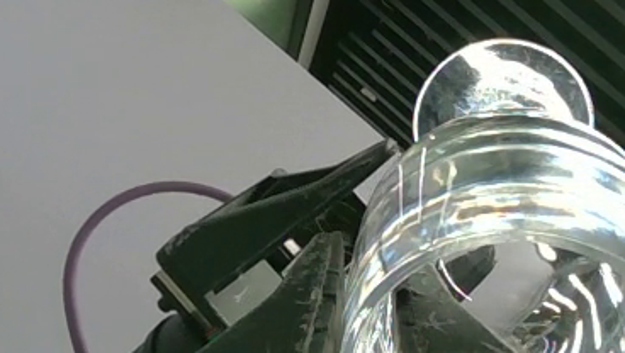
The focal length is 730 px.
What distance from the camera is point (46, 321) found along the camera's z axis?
3.000 feet

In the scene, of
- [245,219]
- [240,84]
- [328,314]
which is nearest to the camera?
[328,314]

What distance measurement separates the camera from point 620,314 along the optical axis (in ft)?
0.437

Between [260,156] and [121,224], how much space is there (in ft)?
0.660

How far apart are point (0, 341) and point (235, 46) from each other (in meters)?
0.486

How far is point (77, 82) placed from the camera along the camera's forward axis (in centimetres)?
101.0

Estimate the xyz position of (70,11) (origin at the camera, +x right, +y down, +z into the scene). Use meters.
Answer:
(-0.335, -0.232, 1.040)

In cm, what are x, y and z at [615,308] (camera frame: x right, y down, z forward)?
(5.7, 2.5, 13.3)

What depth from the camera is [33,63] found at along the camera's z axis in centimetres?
101.0

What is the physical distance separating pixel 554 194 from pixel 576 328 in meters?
0.030

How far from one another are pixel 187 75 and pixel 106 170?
17.2cm

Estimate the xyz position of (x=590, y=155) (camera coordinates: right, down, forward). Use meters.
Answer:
(0.054, -0.004, 0.138)

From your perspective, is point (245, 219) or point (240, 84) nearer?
point (245, 219)

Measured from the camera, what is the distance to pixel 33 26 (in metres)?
1.025

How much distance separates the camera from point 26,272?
929 mm

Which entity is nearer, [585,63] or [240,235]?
[240,235]

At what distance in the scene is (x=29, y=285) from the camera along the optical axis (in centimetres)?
92.5

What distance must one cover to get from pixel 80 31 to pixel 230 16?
0.679ft

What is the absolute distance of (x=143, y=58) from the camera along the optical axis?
1.033 metres

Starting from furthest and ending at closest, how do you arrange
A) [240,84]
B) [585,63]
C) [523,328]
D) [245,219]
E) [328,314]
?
[585,63], [240,84], [245,219], [523,328], [328,314]

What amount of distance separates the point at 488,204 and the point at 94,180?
2.965 ft

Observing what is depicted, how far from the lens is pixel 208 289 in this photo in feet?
0.810

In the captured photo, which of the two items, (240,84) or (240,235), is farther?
(240,84)
